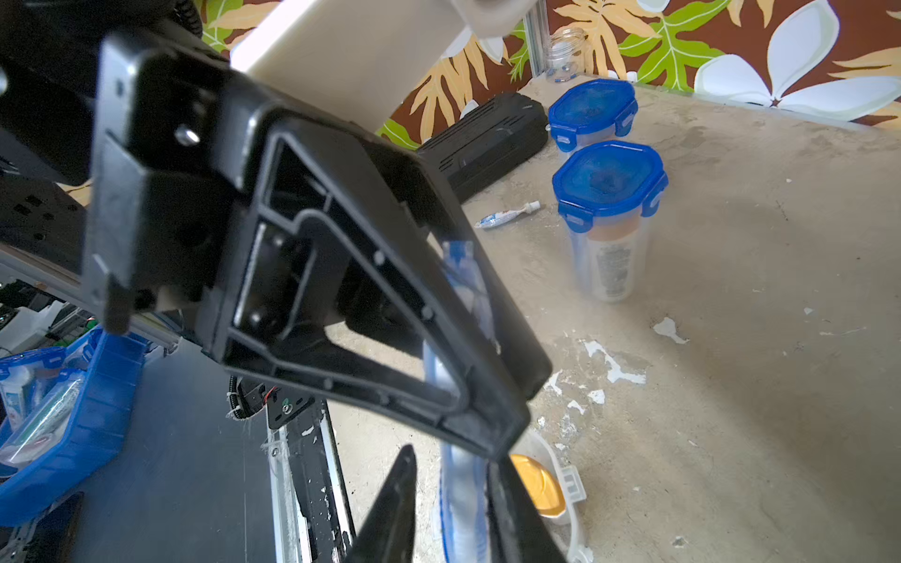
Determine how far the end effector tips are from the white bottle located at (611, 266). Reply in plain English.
Straight-line range from the fingertips to the white bottle located at (611, 266): 11.0 inches.

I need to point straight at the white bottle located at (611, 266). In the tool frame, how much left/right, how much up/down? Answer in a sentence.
The alignment correction needed for the white bottle located at (611, 266) in the tool frame is 6.3 inches to the right and 1.6 inches down.

